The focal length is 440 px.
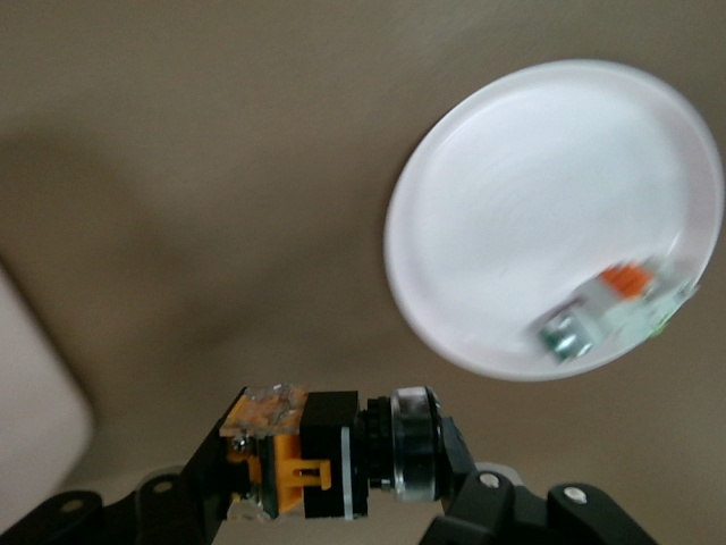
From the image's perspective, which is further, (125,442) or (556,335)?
(125,442)

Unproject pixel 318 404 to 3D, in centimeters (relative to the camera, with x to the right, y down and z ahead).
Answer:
(-1.4, 4.0, 13.4)

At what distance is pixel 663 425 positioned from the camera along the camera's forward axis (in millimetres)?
312

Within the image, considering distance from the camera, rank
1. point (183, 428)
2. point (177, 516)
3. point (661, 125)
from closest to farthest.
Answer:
point (177, 516) < point (661, 125) < point (183, 428)

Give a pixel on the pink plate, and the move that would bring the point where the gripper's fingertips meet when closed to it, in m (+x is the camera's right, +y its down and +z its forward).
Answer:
(534, 204), offset (0.110, -0.100, 0.093)

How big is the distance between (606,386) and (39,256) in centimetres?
39.4

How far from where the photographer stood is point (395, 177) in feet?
0.849

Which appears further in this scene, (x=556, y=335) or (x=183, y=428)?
(x=183, y=428)

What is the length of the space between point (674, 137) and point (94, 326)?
1.246 feet

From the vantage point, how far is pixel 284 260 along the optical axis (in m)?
0.281

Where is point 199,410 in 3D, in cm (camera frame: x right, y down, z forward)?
(-12.5, 10.2, 32.8)

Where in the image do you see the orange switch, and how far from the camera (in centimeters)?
(297, 466), 12.1 centimeters

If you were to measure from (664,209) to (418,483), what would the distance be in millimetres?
225

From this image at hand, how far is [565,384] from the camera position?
0.304 metres

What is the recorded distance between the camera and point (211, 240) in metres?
0.279

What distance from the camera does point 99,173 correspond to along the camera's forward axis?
26.7cm

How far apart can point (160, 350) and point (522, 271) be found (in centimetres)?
25.2

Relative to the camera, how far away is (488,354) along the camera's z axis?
0.285 m

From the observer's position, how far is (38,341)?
29.6cm
